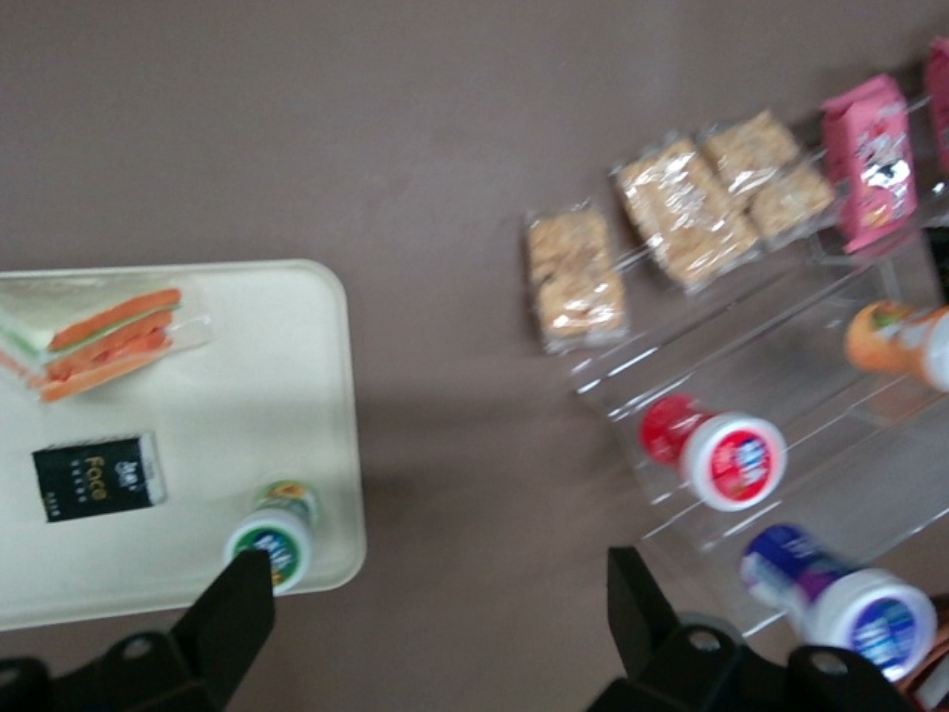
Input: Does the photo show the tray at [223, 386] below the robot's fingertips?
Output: no
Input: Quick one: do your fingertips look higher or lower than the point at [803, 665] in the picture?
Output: higher
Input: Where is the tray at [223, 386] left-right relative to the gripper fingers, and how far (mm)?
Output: left 191 millimeters
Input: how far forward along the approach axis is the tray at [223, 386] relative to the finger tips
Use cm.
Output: 29 centimeters
